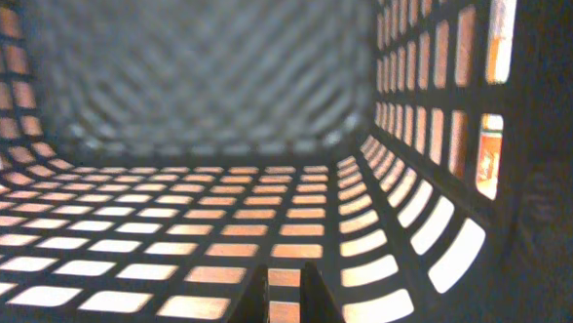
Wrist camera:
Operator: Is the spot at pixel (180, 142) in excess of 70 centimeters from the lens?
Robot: No.
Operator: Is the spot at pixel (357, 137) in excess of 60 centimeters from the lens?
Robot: No.
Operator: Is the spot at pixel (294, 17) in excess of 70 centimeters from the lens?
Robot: No.
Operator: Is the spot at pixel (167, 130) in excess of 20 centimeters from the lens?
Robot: Yes.
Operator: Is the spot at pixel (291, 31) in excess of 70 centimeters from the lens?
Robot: No.
